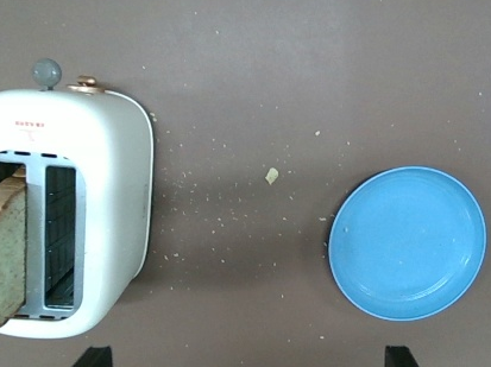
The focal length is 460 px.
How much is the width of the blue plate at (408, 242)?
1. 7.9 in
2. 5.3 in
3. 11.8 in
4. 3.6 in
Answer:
1. 7.9 in
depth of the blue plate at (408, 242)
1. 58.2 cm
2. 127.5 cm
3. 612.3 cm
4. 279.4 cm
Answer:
1. 58.2 cm
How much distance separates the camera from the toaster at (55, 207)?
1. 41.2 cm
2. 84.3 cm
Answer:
1. 41.2 cm
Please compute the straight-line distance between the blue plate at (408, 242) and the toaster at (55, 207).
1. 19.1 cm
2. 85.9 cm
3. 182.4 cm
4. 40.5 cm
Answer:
4. 40.5 cm
